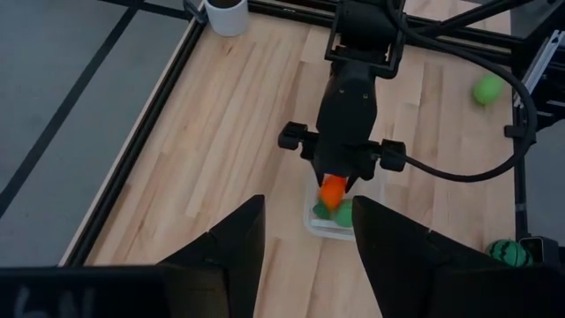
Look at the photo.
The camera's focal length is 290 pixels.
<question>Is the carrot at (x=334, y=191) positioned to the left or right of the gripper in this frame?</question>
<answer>Right.</answer>
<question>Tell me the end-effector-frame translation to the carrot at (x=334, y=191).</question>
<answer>Right by 6.6 cm / down by 13.9 cm / forward by 30.5 cm.</answer>
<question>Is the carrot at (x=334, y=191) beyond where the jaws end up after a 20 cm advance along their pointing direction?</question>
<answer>Yes.</answer>
